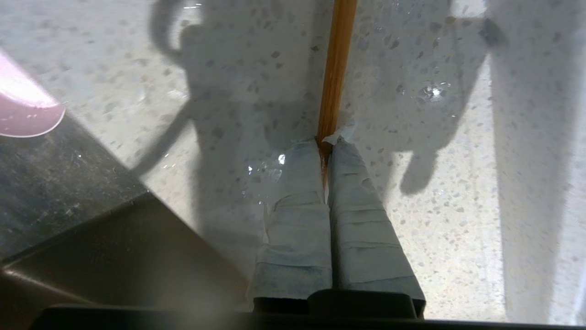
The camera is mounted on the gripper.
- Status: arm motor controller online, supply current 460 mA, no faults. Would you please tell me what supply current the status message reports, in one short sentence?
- The reported supply current is 460 mA.
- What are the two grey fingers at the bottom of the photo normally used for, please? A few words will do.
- Gripping and holding objects
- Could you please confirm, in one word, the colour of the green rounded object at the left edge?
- Pink
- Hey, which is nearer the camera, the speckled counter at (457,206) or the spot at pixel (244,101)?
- The spot at pixel (244,101).
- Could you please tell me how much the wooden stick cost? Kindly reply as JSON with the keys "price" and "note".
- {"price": null, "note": "The price can't be told from the photo."}
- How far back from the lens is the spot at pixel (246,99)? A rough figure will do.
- Roughly 0.12 meters.
